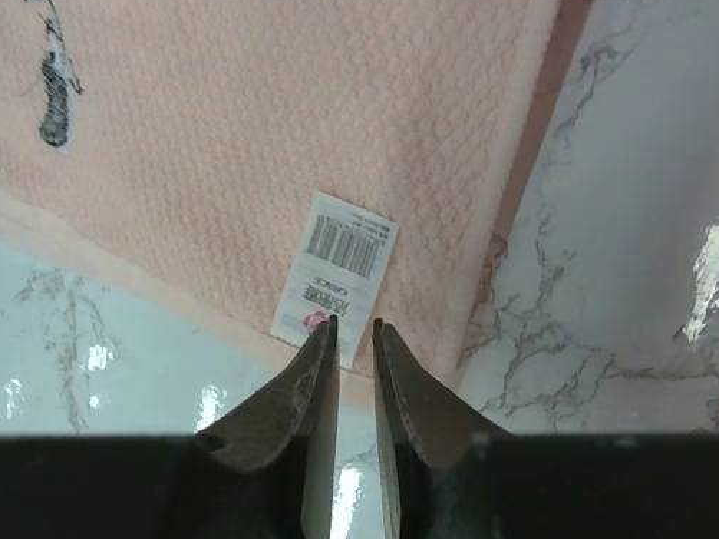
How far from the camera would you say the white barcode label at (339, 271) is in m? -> 0.185 metres
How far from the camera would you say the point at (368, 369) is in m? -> 0.188 metres
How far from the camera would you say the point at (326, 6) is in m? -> 0.170 metres
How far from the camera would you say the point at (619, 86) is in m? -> 0.139 metres
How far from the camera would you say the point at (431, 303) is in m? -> 0.173 metres
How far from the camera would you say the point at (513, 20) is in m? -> 0.147 metres
